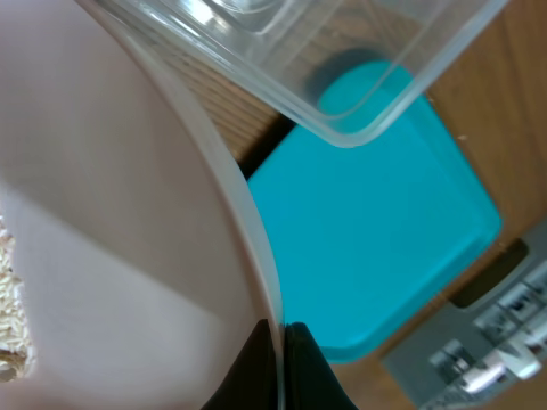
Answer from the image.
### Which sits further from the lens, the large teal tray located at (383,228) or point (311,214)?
the large teal tray located at (383,228)

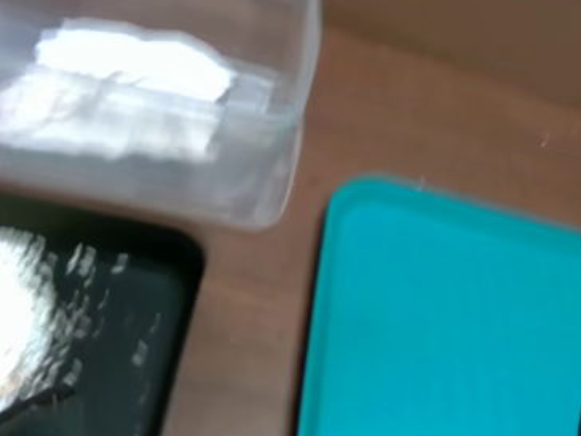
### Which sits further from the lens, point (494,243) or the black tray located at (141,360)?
point (494,243)

